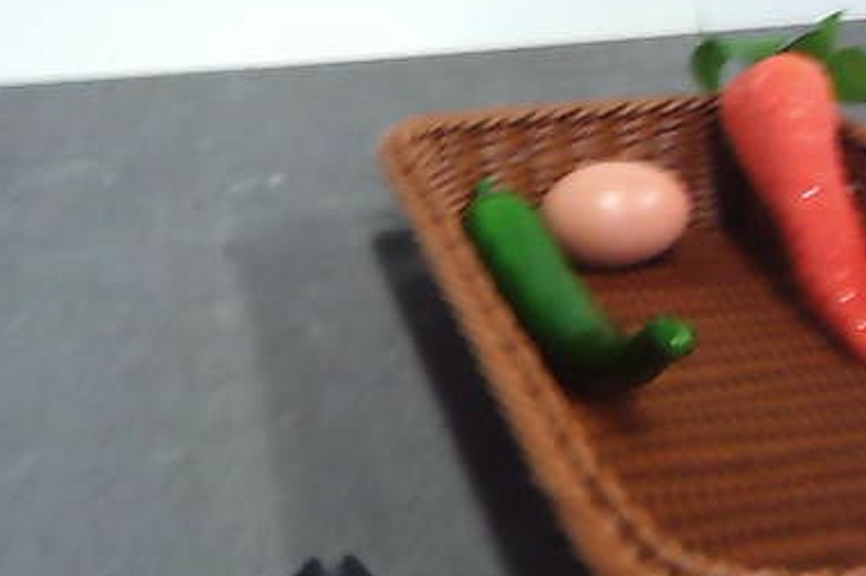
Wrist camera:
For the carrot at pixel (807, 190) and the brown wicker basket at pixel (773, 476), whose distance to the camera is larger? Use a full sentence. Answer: Of the carrot at pixel (807, 190) and the brown wicker basket at pixel (773, 476), the more remote from the camera is the carrot.
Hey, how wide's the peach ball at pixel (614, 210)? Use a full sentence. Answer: The real-world width of the peach ball at pixel (614, 210) is close to 5.8 centimetres.
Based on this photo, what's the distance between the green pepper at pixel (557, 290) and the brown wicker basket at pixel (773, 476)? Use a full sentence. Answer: Measured point to point, the green pepper at pixel (557, 290) and the brown wicker basket at pixel (773, 476) are 9.5 centimetres apart.
